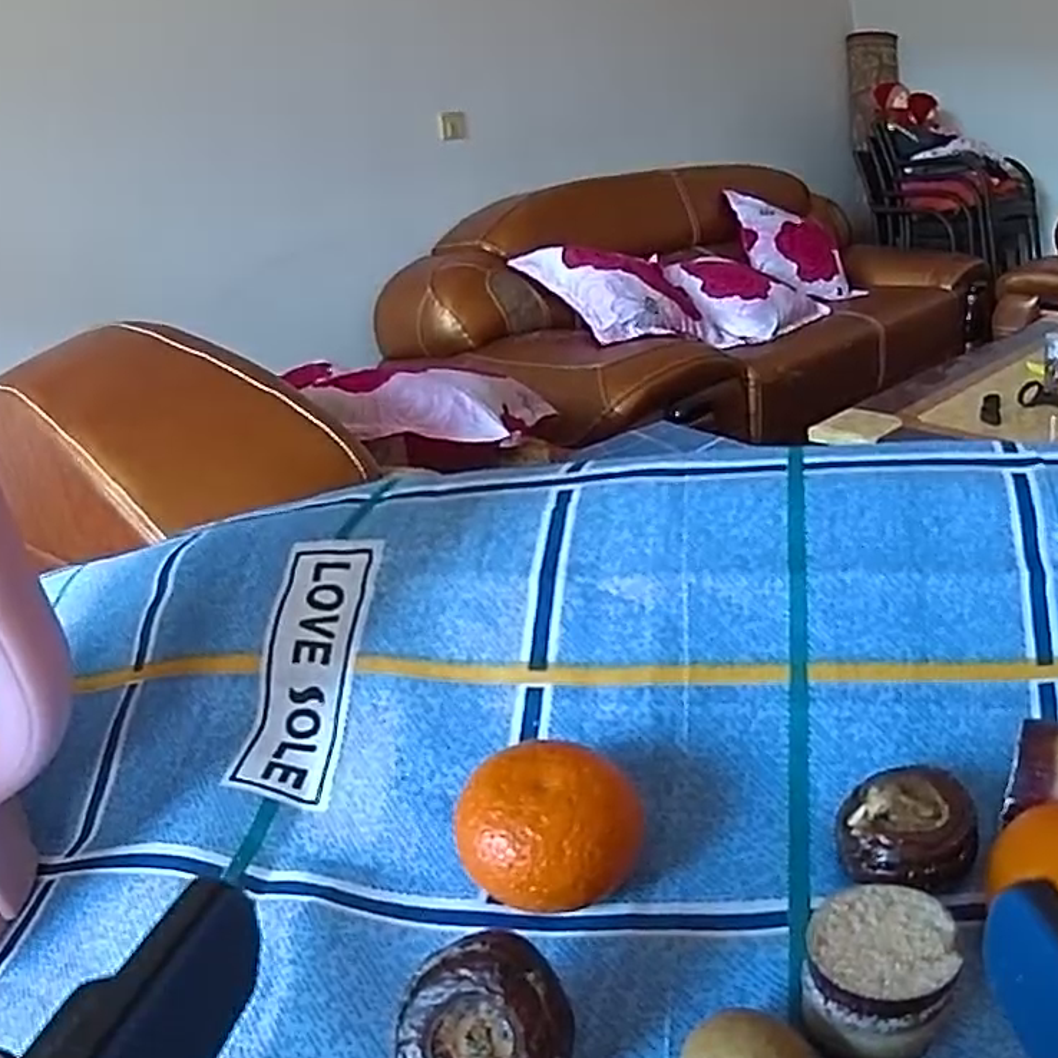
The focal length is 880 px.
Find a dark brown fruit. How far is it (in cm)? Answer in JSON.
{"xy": [488, 1011], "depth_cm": 16.6}
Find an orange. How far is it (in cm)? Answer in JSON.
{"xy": [544, 817], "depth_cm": 20.3}
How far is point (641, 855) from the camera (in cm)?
23.3
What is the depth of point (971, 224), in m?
3.24
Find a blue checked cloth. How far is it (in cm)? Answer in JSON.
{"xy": [743, 622], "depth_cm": 26.7}
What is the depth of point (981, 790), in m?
0.23
